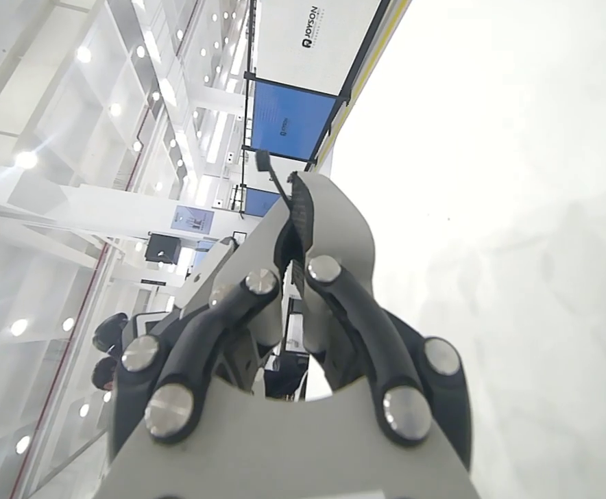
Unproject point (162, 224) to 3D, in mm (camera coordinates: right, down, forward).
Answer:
(-2375, -493, 5299)

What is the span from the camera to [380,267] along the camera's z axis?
0.340 metres

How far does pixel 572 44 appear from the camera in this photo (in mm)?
143

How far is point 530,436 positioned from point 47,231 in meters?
6.997

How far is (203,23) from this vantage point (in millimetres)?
6212

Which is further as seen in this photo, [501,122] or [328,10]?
[328,10]

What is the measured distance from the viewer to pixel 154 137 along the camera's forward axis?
6.395m

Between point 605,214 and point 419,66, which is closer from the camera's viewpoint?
point 605,214

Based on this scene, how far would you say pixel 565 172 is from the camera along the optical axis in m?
0.146

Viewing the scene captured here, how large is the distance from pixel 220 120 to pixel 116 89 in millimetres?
2171

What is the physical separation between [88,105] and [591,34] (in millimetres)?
7112

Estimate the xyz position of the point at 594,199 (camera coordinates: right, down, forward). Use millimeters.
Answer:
(128, -23, 134)

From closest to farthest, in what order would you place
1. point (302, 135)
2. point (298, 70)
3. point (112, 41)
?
point (298, 70) → point (302, 135) → point (112, 41)

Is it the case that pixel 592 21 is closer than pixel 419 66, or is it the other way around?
pixel 592 21

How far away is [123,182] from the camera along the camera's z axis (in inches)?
248.34

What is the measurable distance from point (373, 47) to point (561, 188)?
2618mm

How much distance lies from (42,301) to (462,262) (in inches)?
287.92

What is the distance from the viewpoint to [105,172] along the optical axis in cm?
604.8

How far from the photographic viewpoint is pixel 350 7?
1.981m

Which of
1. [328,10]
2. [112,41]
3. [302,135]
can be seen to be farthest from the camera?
[112,41]

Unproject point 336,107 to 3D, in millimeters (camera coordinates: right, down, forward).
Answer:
(362, -1440, 2886)

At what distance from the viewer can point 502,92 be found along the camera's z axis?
7.31 inches

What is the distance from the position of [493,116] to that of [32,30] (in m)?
6.815
